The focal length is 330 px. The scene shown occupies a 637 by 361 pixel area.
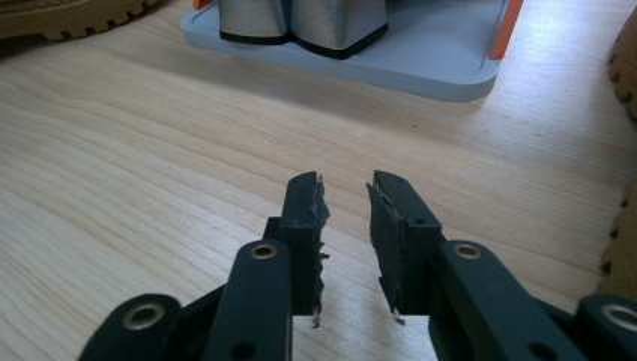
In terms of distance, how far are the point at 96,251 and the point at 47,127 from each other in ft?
0.391

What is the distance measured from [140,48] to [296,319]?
0.254 meters

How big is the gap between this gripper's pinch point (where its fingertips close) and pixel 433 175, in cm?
6.8

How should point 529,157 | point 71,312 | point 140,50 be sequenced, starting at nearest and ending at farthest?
1. point 71,312
2. point 529,157
3. point 140,50

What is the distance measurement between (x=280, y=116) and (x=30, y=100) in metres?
0.191

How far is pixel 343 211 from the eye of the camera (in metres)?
0.152

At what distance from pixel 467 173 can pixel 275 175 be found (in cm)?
9.5

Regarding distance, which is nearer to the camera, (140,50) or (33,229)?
(33,229)

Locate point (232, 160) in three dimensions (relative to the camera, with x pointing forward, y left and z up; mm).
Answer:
(179, 47, 11)

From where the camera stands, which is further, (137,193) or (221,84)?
(221,84)

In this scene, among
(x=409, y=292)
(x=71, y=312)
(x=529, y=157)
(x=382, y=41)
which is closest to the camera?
(x=409, y=292)

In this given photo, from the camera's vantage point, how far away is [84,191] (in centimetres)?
17.6

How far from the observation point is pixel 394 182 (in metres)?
0.093

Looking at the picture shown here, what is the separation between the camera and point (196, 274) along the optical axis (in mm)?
140

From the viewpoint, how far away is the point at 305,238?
73 mm

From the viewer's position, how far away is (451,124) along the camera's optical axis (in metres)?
0.179

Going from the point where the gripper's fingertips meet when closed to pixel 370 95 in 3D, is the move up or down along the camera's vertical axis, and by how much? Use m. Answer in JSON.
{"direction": "up", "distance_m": 0.058}

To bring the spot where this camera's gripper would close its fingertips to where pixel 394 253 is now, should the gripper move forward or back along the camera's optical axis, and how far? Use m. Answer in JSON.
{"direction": "back", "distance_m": 0.035}

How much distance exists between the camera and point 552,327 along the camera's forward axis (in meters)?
0.049

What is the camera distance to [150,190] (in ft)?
0.563

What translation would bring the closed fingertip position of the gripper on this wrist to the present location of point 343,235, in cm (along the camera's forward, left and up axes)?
(3.2, -0.3, -1.8)

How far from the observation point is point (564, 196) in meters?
0.145

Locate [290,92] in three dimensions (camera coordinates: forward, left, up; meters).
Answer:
(0.210, 0.017, 0.056)

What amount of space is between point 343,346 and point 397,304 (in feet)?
0.166

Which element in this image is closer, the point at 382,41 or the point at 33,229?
the point at 33,229

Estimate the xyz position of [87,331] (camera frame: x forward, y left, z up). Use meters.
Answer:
(0.130, 0.092, -0.061)

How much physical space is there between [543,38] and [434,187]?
0.500 ft
